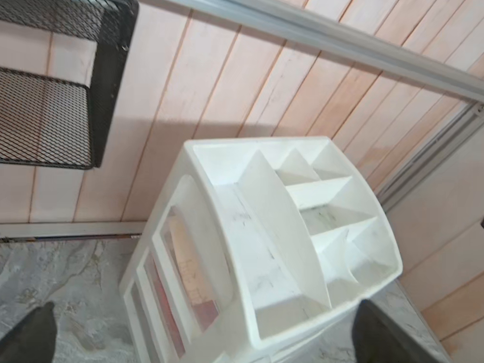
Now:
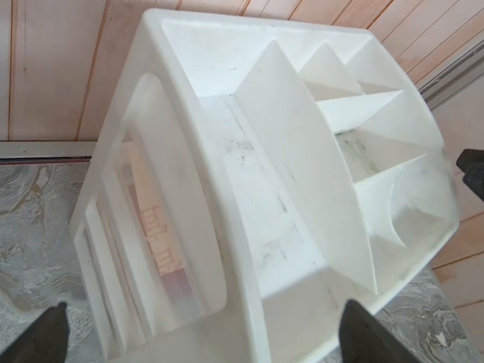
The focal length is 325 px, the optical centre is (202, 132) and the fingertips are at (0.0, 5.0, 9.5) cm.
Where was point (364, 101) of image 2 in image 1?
[322, 185]
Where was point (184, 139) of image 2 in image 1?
[207, 208]
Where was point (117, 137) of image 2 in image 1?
[164, 213]
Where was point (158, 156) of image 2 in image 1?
[192, 222]
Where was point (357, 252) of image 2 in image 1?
[317, 283]
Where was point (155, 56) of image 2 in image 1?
[190, 165]
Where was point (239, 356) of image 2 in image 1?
[240, 328]
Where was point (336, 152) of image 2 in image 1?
[298, 216]
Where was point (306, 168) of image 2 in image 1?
[287, 229]
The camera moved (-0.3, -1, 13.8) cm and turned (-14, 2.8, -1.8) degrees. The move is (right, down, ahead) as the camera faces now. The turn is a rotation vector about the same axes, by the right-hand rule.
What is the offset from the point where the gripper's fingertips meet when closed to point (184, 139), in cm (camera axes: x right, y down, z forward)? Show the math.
Same point in image 1: (207, 208)
Lens distortion: small, but non-square pixels can throw off triangulation
Depth by eye ≈ 16.0 cm
Right of the camera = (x − centre x) × depth ÷ focal length = (184 − 202) × 16.0 ÷ 325 = -0.9 cm
Down from the camera = (y − centre y) × depth ÷ focal length = (139 − 132) × 16.0 ÷ 325 = 0.3 cm
Offset = (right, down, depth) − fingertips = (-0.9, 0.3, 16.0) − (0.0, 5.0, 9.5) = (-0.9, -4.7, 6.5) cm
Between the fingers? no
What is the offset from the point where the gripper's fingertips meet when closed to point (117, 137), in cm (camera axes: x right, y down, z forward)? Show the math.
Same point in image 1: (164, 213)
Lens distortion: small
Without the rotation = (164, 213) rotated by (14, -2.8, 1.8) degrees = (148, 131)
Parallax in x = 148 − 117 = 31 px
Pixels from centre = 148 − 202 = -54 px
Depth = (focal length × move right − pixels from centre × move ahead) ÷ parallax = (325 × (-0.3) − (-54) × 13.8) ÷ 31 = (-97.5 − (-745.2)) ÷ 31 = 647.7 ÷ 31 = 20.9 cm
Right of the camera = (x − centre x) × depth ÷ focal length = (117 − 202) × 20.9 ÷ 325 = -5.5 cm
Down from the camera = (y − centre y) × depth ÷ focal length = (137 − 132) × 20.9 ÷ 325 = 0.3 cm
Offset = (right, down, depth) − fingertips = (-5.5, 0.3, 20.9) − (0.0, 5.0, 9.5) = (-5.5, -4.7, 11.4) cm
Between the fingers? no
